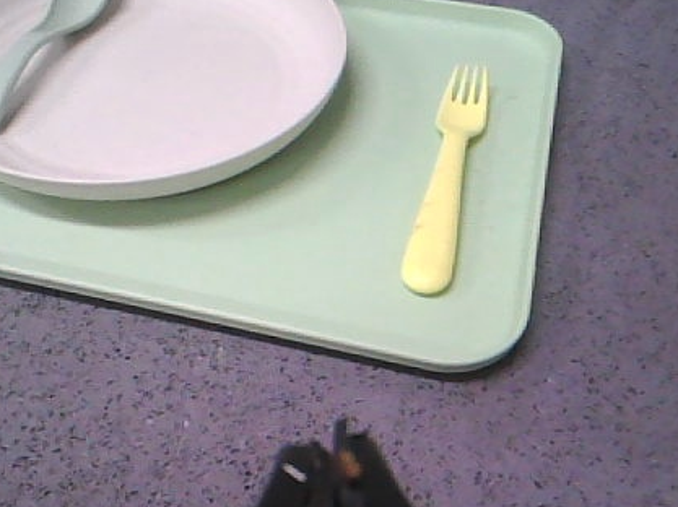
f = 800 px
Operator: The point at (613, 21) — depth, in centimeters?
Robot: 49.9 cm
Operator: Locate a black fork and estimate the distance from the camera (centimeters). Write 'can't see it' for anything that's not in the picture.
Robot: can't see it
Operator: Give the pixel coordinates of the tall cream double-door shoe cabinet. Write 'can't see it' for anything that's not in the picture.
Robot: can't see it
